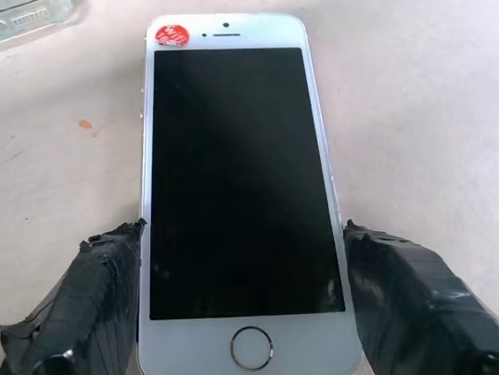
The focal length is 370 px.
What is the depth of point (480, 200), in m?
0.116
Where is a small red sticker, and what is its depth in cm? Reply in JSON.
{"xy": [171, 32], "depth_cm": 13.2}
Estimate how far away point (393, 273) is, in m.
0.071
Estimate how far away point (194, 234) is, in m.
0.101
